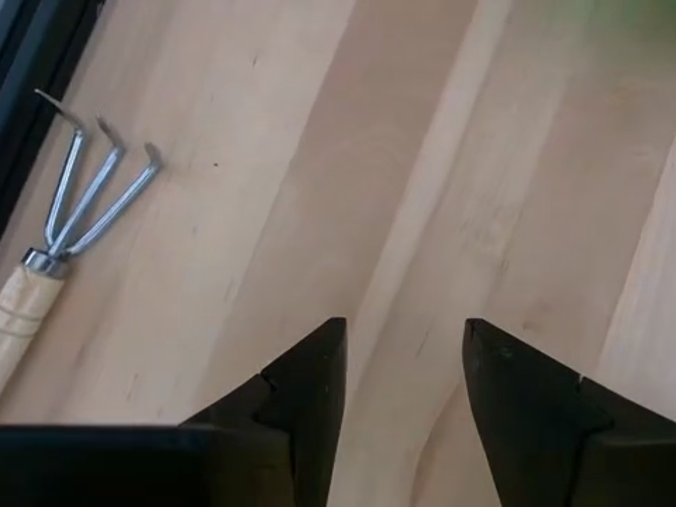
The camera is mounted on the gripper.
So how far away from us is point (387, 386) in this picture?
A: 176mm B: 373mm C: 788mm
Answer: A
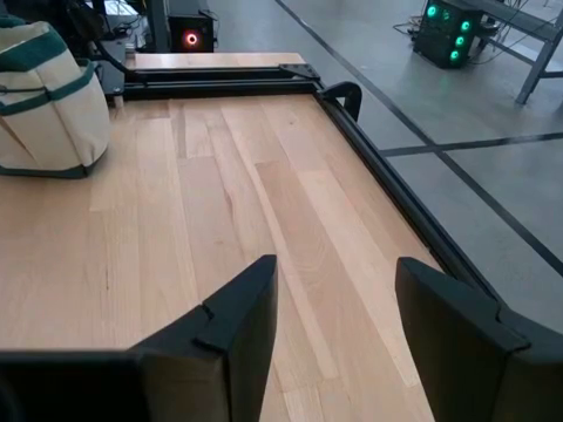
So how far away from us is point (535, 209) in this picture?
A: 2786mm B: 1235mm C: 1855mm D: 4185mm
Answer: C
